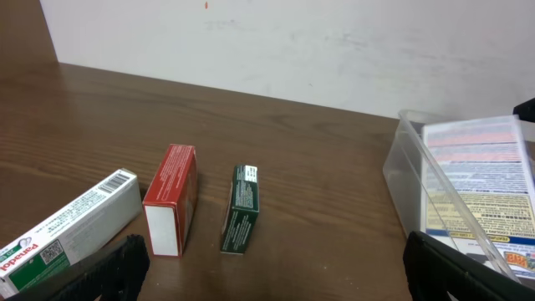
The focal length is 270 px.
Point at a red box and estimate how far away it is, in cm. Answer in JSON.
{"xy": [170, 201], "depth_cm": 22.2}
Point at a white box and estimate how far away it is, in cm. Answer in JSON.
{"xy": [73, 233], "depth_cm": 21.9}
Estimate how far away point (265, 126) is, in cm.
49.6
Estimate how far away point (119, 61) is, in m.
0.606
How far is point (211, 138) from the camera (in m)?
0.442
